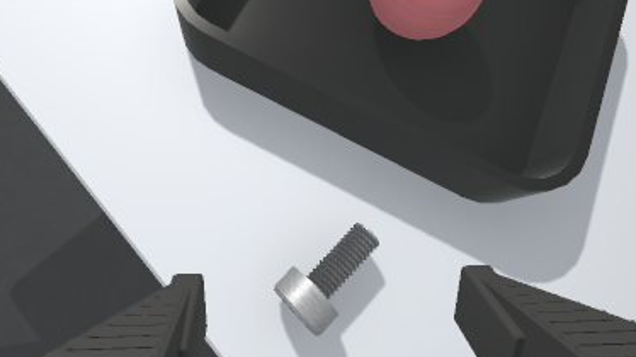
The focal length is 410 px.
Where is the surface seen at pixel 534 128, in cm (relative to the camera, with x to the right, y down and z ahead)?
(12.7, -3.2, 26.1)

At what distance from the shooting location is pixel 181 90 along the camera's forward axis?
0.747 ft

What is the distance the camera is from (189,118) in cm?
22.6

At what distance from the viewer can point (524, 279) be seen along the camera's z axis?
0.244m

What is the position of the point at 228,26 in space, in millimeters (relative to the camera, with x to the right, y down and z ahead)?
(-56, -93, 237)

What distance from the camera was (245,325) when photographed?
212mm

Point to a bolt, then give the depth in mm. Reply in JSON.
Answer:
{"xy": [327, 279], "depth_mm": 203}

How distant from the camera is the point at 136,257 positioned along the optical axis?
3.287ft

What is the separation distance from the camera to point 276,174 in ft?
0.752

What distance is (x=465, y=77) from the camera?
25.9 cm

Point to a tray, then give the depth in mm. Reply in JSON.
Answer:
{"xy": [322, 19], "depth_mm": 250}

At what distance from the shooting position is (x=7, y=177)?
0.975 meters
